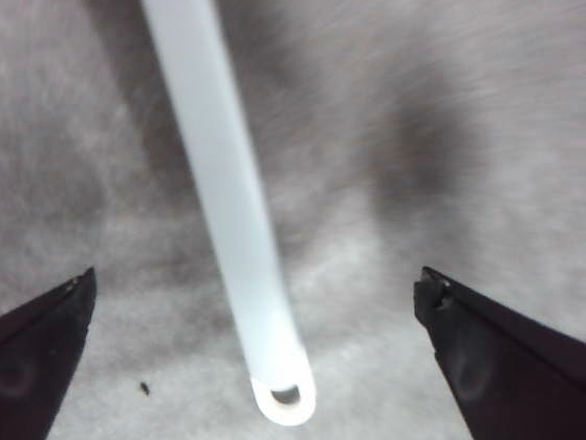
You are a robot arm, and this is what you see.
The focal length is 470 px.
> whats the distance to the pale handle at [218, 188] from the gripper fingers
about 33 millimeters
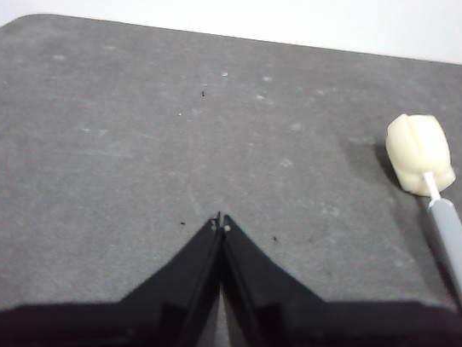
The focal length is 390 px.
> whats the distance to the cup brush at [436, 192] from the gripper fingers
about 282 millimeters
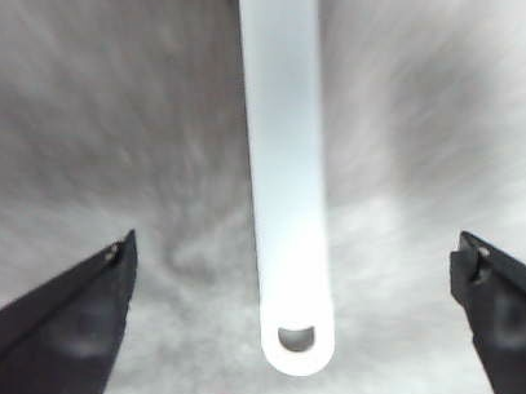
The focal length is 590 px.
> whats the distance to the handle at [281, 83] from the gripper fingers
about 45 millimeters
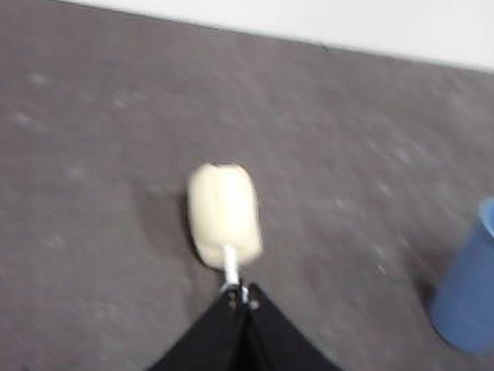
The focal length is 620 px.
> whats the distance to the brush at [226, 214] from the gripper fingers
about 327 millimeters
